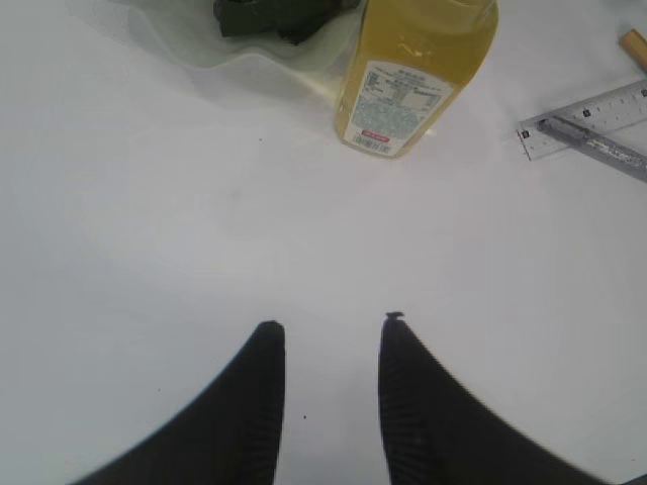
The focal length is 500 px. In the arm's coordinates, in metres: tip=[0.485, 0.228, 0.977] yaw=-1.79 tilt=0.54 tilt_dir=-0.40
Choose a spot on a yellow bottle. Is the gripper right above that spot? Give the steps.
Yellow bottle: pixel (423, 47)
Where the gripper would land: (294, 324)
Gap right in the image: about 0.049 m
Gap up in the image: about 0.124 m
Image right, in the arm's axes = (cos(yaw), sin(yaw)) = (cos(-1.79), sin(-1.79)) = (-0.217, -0.976)
Image up, in the arm's axes = (-sin(yaw), cos(yaw)) = (0.976, -0.217)
Move = gap right * image right + gap up * image up = 0.049 * (-0.217, -0.976) + 0.124 * (0.976, -0.217) = (0.110, -0.075) m
Target = tip + move = (0.485, 0.228) + (0.110, -0.075) = (0.595, 0.153) m
Length of the move = sqrt(0.110^2 + (-0.075)^2) = 0.133 m
Lined up (within 0.02 m)? 0.133 >= 0.02, so no
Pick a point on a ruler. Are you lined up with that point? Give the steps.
Ruler: pixel (617, 110)
Where the gripper would land: (294, 324)
Gap right in the image: about 0.238 m
Gap up in the image: about 0.158 m
Image right, in the arm's axes = (cos(yaw), sin(yaw)) = (cos(-1.79), sin(-1.79)) = (-0.217, -0.976)
Image up, in the arm's axes = (-sin(yaw), cos(yaw)) = (0.976, -0.217)
Move = gap right * image right + gap up * image up = 0.238 * (-0.217, -0.976) + 0.158 * (0.976, -0.217) = (0.103, -0.267) m
Target = tip + move = (0.485, 0.228) + (0.103, -0.267) = (0.588, -0.039) m
Length of the move = sqrt(0.103^2 + (-0.267)^2) = 0.286 m
Lined up (within 0.02 m)? 0.286 >= 0.02, so no
